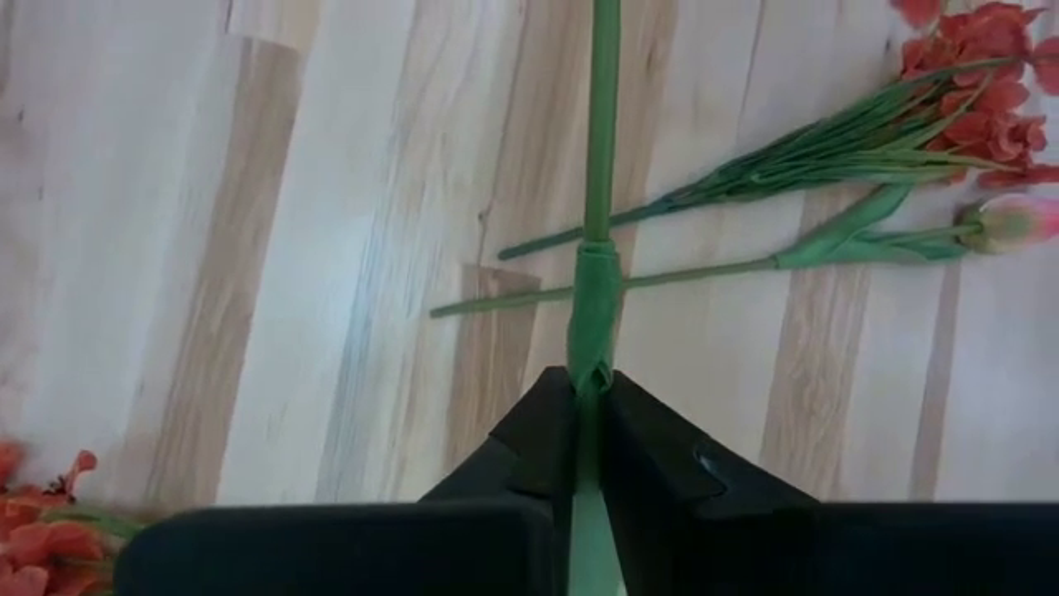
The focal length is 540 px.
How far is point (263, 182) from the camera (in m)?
0.253
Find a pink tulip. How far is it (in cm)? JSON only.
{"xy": [1016, 217], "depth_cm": 27.2}
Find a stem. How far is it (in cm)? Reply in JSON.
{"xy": [553, 295], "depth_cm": 27.0}
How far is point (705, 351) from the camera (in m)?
0.280
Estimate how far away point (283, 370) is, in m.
0.253
